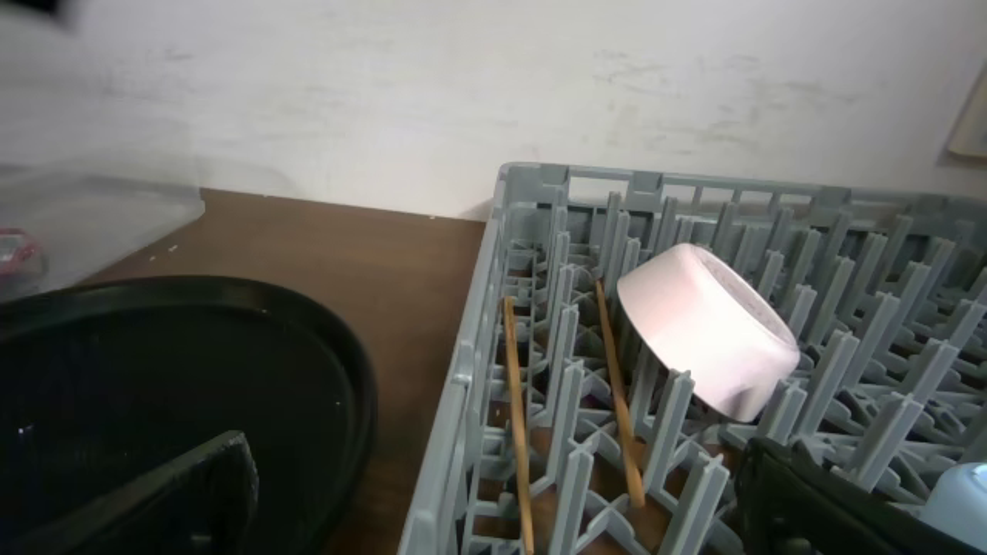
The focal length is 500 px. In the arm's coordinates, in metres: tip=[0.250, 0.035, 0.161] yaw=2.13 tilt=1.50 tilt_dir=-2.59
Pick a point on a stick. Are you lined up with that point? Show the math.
Stick: at (636, 487)
Going straight down, the gripper lands: below the image
Gap right in the image ≈ 0.088 m
Gap up in the image ≈ 0.120 m
Image right, in the arm's axes = (cos(yaw), sin(yaw)) = (cos(2.13), sin(2.13)) = (-0.531, 0.848)
Image up, in the arm's axes = (-sin(yaw), cos(yaw)) = (-0.848, -0.531)
Move = gap right * image right + gap up * image up = 0.088 * (-0.531, 0.848) + 0.120 * (-0.848, -0.531) = (-0.148, 0.011) m
Target = tip + move = (0.250, 0.035) + (-0.148, 0.011) = (0.102, 0.046) m
Distance to move = sqrt((-0.148)^2 + 0.011^2) = 0.148 m
Lined up (within 0.02 m)? 0.148 >= 0.02, so no
